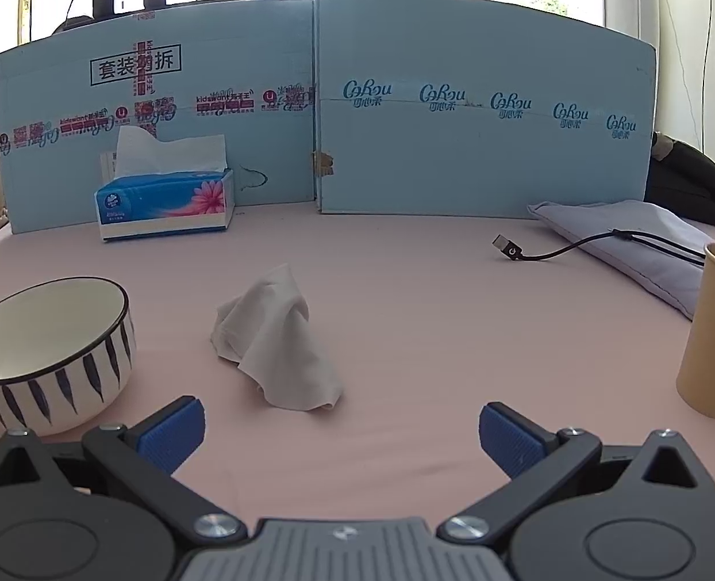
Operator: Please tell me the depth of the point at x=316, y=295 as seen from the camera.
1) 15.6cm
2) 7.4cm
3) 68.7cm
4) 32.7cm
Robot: 4)
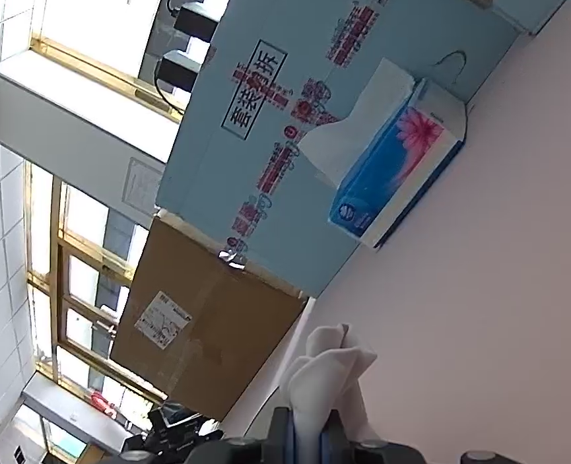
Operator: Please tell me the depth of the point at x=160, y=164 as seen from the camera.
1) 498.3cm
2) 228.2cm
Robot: 2)
